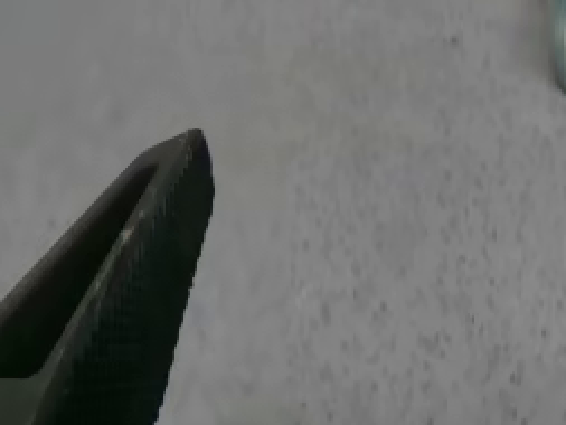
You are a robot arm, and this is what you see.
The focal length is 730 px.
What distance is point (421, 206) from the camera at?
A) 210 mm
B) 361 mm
B) 361 mm
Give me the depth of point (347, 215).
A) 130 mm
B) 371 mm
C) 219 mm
B) 371 mm
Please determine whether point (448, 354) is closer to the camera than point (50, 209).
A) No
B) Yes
B) Yes
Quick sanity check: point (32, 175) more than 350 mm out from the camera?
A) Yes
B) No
A) Yes
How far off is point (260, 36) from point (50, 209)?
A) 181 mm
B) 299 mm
A) 181 mm
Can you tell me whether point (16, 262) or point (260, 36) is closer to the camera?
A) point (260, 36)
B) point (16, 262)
B) point (16, 262)
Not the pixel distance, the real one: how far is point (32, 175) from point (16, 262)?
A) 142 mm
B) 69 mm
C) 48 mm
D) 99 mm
B) 69 mm
